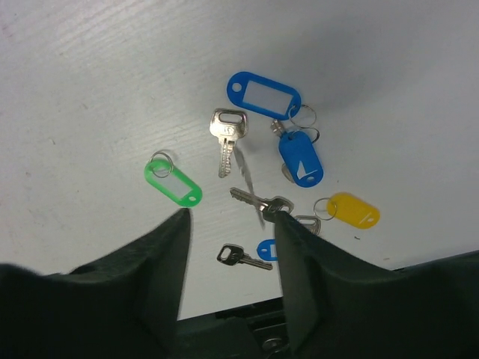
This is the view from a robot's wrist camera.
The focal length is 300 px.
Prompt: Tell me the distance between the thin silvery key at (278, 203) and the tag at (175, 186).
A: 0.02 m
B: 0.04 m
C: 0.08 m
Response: C: 0.08 m

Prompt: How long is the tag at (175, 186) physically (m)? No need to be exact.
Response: 0.05 m

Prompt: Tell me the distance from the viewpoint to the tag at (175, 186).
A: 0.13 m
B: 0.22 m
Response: B: 0.22 m

